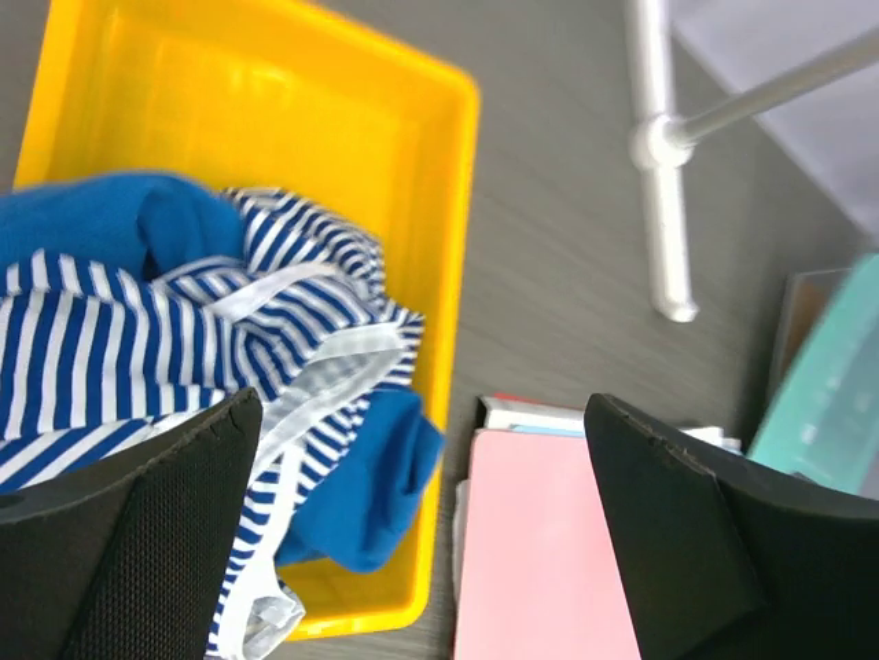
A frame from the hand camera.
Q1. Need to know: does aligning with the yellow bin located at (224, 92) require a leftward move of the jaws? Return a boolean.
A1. true

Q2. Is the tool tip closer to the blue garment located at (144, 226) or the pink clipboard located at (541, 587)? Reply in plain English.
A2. the blue garment

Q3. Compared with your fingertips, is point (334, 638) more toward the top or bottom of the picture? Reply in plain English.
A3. Point (334, 638) is nearer the bottom of the picture than the fingertips.

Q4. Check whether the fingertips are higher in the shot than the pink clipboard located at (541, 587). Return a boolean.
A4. True.

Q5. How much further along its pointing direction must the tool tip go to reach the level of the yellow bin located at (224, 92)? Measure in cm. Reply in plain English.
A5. The yellow bin located at (224, 92): 26.9 cm.

